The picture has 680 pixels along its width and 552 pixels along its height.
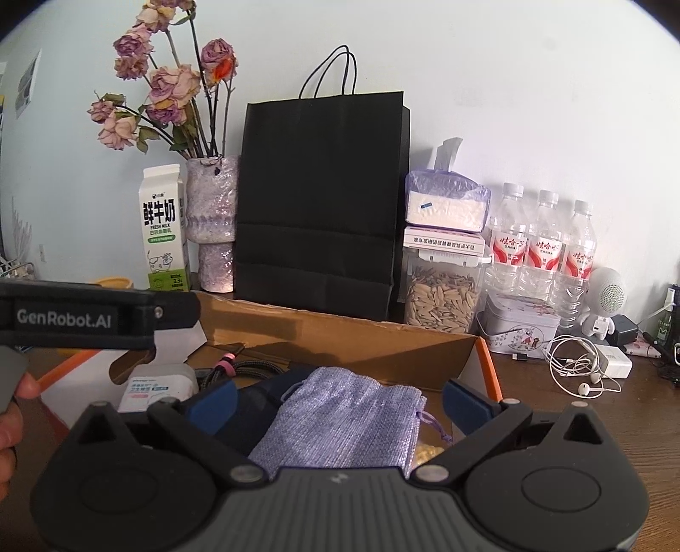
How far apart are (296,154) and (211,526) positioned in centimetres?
45.2

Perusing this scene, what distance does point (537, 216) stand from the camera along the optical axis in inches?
15.82

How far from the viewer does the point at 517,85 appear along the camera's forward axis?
0.35 metres

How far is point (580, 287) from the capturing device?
396 millimetres

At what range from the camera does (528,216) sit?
1.335 feet

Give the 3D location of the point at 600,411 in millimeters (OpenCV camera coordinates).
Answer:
(302, 122, 260)

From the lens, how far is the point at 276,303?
1.627 feet

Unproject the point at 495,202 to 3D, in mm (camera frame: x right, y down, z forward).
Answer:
(240, -162, 430)

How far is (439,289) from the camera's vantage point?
1.313ft

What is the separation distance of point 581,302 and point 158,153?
0.93 m

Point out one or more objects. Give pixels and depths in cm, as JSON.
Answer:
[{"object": "lilac drawstring pouch", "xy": [344, 425], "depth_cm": 18.7}, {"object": "seed jar", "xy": [442, 297], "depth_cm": 40.4}, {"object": "white packet", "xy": [153, 387], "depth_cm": 21.8}, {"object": "dark blue pouch", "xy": [251, 408], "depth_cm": 21.1}, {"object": "tin", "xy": [519, 327], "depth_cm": 36.7}]

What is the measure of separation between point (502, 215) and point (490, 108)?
0.580ft

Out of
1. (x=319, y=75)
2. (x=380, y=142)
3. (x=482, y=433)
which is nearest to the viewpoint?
(x=482, y=433)

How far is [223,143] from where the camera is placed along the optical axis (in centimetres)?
47.0

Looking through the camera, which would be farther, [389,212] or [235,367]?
[389,212]

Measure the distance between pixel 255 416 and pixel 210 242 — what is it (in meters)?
0.37

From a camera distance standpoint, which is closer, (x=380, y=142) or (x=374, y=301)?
(x=380, y=142)

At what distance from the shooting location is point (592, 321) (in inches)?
15.84
